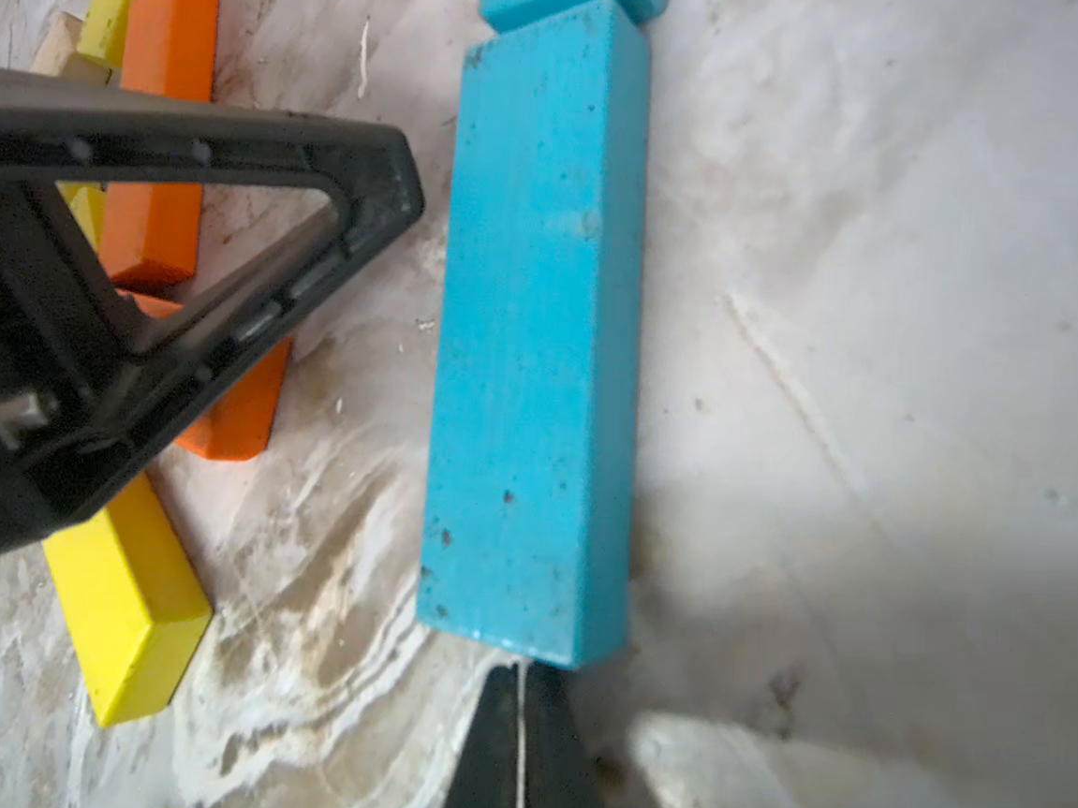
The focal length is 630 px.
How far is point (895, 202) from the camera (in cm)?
8.1
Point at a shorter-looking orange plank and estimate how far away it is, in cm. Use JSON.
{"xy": [228, 435], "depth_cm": 13.8}
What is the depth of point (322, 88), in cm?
15.7
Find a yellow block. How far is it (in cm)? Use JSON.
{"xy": [128, 592], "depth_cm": 14.2}
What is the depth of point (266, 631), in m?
0.14
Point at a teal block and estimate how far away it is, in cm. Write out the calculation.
Position in the image: (534, 412)
Edges: (520, 652), (550, 18)
Apparent span = √((550 - 520)² + (652 - 18)²) = 635 px
Physical span ≈ 8.7 cm
Distance = focal length × physical span / apparent span = 630 × 8.7 / 635 = 8.6 cm
